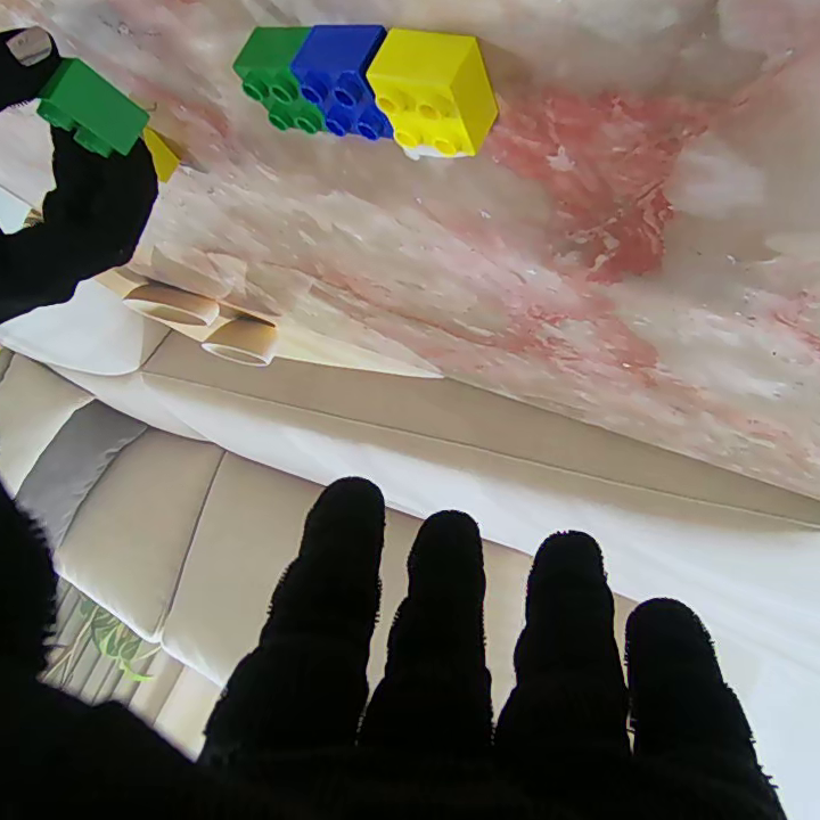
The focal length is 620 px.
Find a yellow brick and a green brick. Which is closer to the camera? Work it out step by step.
Yellow brick: at (426, 72), depth ≈ 18.8 cm
Green brick: at (88, 109), depth ≈ 24.1 cm
Comparison: 18.8 < 24.1
Answer: yellow brick
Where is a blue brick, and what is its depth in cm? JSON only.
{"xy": [341, 47], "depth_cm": 20.6}
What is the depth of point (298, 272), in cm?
49.9
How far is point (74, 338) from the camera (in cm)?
92.7
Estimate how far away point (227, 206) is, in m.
0.43
